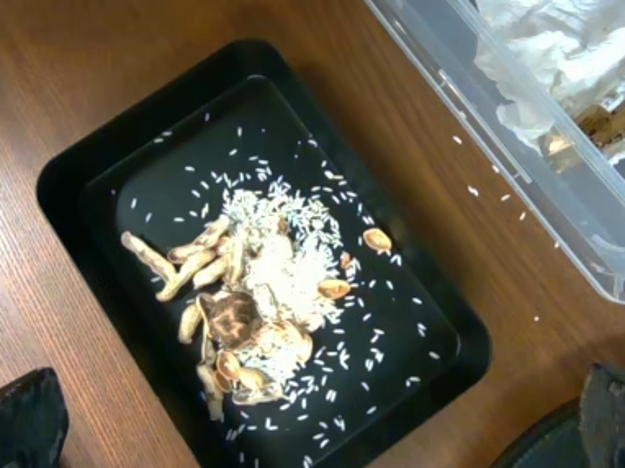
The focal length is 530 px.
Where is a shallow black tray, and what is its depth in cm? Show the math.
Location: (123, 184)
Edge pixels: (144, 100), (379, 453)
Apparent size = sqrt((379 - 144)^2 + (453 - 100)^2) = 424 px
Actual size ≈ 28.0 cm
Depth = focal length * actual size / apparent size = 530 * 28.0 / 424 = 35.0 cm
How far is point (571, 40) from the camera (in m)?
0.37
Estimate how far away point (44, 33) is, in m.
0.41
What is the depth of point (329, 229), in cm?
37.7
